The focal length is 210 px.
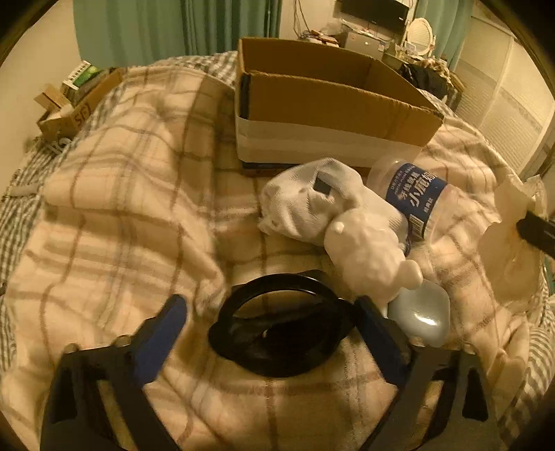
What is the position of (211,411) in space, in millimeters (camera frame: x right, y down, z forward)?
(-33, 99, 87)

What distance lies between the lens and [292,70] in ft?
0.816

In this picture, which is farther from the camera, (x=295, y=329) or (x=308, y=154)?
(x=308, y=154)

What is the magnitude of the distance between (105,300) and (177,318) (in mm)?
72

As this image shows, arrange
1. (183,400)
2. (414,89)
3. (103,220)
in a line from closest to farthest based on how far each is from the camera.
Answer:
(183,400) < (103,220) < (414,89)

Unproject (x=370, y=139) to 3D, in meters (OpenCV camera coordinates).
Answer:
(0.098, -0.094, 0.173)

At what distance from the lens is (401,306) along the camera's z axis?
0.345 ft

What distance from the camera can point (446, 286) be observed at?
121 millimetres

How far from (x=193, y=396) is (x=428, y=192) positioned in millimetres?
229

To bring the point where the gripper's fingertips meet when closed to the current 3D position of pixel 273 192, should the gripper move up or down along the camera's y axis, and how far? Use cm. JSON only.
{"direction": "up", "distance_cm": 6.4}

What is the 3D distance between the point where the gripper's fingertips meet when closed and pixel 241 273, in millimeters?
38

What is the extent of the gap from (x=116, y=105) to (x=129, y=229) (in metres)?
0.212

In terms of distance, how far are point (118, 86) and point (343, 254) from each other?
1.500ft

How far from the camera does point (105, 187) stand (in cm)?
11.8

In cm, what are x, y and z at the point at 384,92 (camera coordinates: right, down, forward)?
(17.4, -21.8, 23.2)

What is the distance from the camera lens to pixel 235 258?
174 millimetres

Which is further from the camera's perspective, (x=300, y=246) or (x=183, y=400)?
(x=300, y=246)

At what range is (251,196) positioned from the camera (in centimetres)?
20.2

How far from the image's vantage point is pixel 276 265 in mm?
159

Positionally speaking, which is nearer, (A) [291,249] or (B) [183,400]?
(B) [183,400]

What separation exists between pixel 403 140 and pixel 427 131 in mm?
36

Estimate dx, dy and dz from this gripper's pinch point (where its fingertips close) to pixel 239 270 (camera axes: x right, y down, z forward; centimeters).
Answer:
(-2.3, -0.9, 3.5)

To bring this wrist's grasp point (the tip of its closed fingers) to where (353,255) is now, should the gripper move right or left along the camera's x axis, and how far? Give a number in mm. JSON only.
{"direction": "right", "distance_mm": 50}

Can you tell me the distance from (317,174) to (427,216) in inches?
4.12

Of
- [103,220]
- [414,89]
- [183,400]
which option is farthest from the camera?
[414,89]

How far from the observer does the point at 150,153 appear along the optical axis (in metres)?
0.161

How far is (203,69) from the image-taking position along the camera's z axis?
251 millimetres
